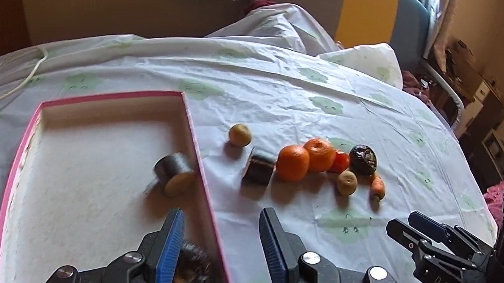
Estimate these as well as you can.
1. What's farther from the viewpoint: the small brown fruit or the pink-rimmed tray?
small brown fruit
2. narrower than 10 mm, the small brown fruit? Reply YES or NO.
NO
3. How far apart, point to point, are the dark round root @ (194, 277) and the small brown fruit @ (240, 134) (mm)? Just the number.
159
